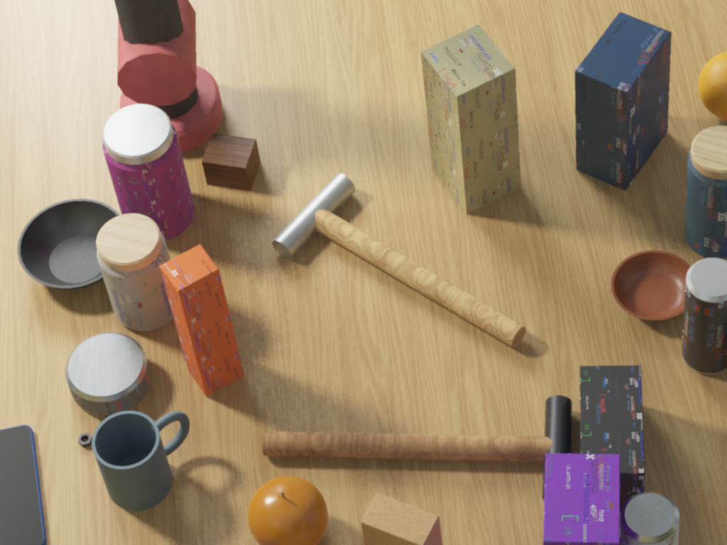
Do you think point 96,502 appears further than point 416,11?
No

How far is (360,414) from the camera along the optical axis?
7.257 feet

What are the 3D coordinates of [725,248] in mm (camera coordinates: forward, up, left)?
(2265, 25, -377)

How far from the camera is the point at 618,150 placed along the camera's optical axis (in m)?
2.300

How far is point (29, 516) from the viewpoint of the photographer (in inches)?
85.26

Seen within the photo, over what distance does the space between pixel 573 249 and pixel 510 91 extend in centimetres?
19.3

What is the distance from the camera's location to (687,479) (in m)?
2.135

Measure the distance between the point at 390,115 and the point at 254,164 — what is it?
167mm

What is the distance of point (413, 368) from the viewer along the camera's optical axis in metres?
2.239

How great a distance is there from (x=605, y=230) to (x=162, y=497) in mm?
552

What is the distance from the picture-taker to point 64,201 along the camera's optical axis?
236.6cm

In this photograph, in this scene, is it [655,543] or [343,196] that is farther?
[343,196]

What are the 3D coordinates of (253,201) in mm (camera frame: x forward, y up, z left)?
(2387, 78, 120)

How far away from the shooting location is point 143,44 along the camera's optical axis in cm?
232.1

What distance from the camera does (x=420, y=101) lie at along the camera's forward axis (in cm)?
244.9

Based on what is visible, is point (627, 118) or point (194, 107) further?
point (194, 107)

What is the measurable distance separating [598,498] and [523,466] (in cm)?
22.4
